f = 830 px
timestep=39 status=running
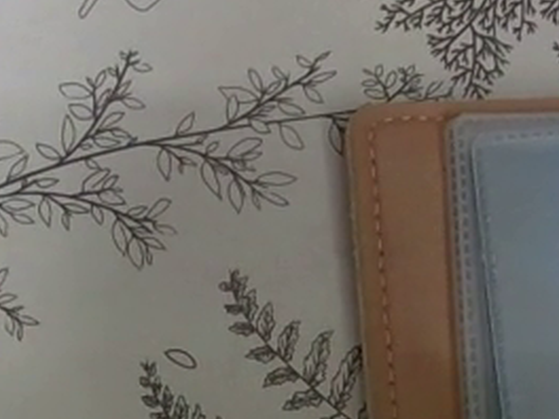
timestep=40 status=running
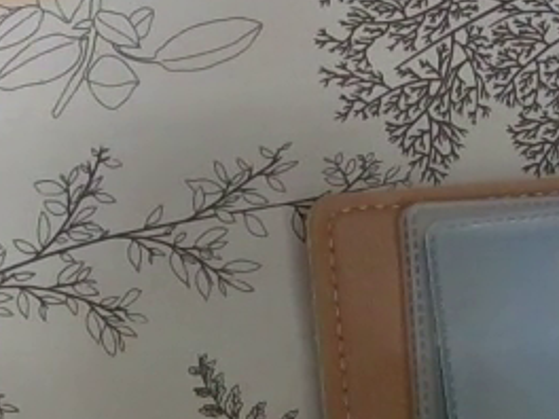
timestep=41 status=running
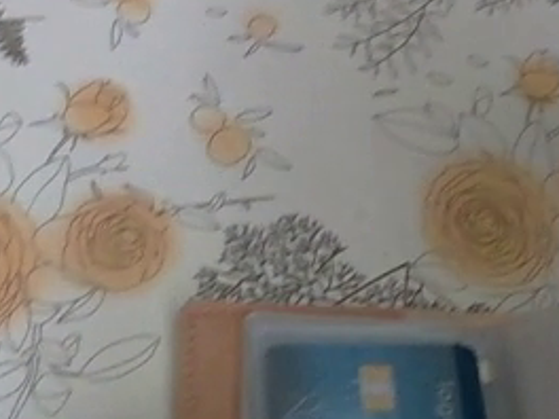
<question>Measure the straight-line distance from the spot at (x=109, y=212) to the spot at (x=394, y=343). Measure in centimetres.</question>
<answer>8.2 cm</answer>
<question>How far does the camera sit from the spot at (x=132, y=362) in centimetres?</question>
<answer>20.7 cm</answer>
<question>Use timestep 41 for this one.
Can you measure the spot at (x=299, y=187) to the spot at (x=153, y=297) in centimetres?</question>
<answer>5.2 cm</answer>
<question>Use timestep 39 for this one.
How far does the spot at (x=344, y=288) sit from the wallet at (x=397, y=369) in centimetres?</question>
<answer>1.5 cm</answer>
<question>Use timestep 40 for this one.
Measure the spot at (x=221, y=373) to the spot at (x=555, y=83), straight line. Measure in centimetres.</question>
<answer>8.4 cm</answer>
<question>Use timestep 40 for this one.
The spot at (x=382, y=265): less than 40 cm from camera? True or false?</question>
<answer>true</answer>
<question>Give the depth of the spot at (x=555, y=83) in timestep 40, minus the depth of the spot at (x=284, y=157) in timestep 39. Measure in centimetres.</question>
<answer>2.3 cm</answer>
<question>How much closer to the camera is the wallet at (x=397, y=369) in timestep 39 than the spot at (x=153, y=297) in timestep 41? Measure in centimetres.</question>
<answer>7.6 cm</answer>
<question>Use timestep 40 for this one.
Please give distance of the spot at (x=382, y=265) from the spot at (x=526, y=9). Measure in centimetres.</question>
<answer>6.0 cm</answer>
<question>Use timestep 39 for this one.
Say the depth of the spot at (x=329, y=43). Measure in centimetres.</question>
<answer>14.3 cm</answer>
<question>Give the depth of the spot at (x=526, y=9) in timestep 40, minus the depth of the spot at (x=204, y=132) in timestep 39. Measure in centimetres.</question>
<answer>2.6 cm</answer>
